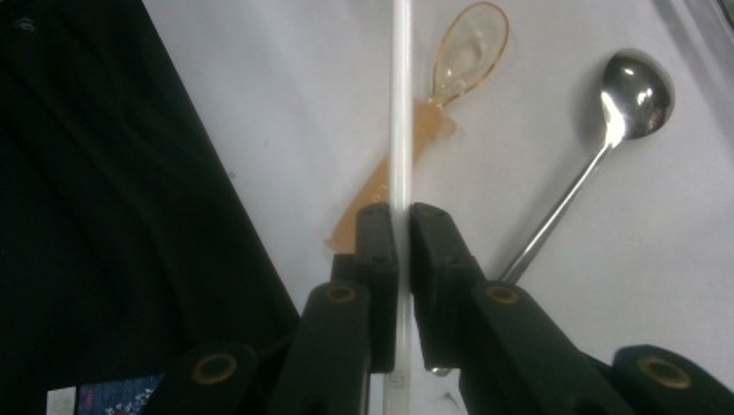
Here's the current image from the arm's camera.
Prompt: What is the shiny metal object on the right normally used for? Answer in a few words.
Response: Eating or stirring food

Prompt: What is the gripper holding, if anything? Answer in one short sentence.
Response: It is holding a thin white stick between its jaws.

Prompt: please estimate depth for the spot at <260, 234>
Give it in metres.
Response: 0.179

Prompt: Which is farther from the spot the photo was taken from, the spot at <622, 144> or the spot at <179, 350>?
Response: spot at <179, 350>

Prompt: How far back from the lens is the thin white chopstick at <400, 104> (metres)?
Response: 0.091

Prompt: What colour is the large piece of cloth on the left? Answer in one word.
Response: Black

